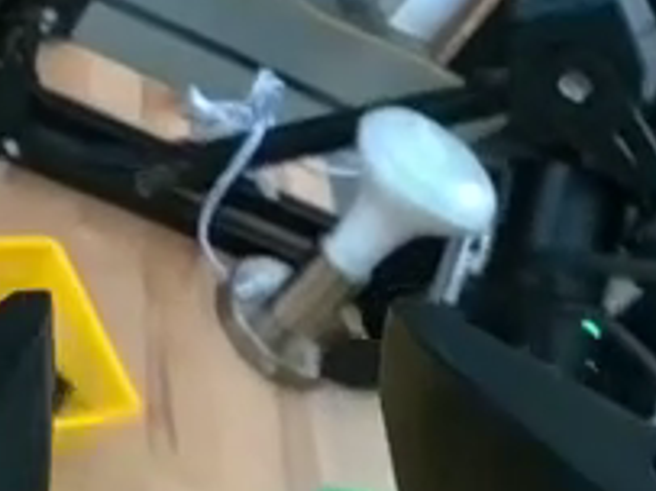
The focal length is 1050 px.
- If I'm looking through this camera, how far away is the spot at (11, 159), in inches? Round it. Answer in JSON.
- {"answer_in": 26}
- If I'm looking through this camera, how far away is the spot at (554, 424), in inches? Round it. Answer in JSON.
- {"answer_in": 3}
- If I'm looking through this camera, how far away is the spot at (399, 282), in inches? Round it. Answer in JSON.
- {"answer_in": 26}
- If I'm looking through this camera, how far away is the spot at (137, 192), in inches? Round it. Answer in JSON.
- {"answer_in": 27}
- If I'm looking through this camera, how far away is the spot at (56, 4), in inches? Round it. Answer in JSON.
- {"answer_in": 23}
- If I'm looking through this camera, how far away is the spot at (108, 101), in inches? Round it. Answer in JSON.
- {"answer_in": 29}
